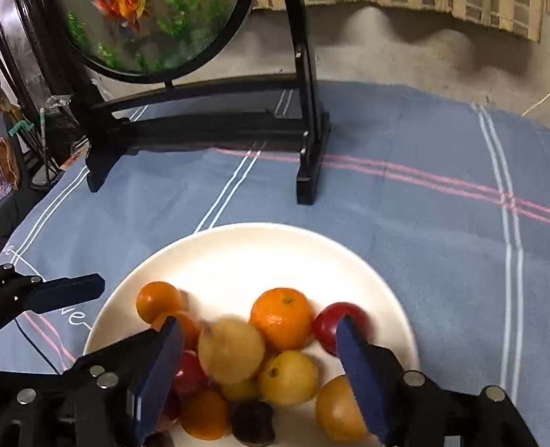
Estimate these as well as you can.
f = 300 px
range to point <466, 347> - 18 cm
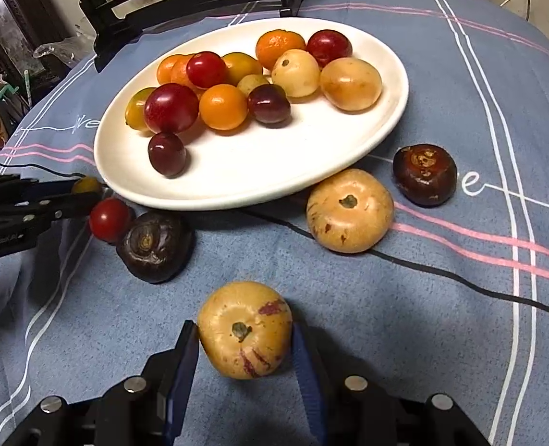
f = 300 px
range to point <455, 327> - 12 cm
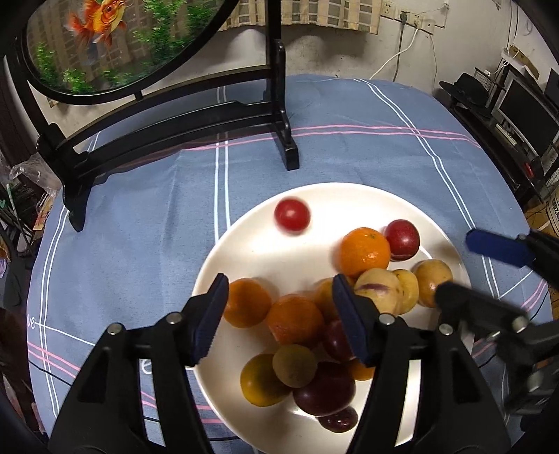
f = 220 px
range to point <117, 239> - 21 cm
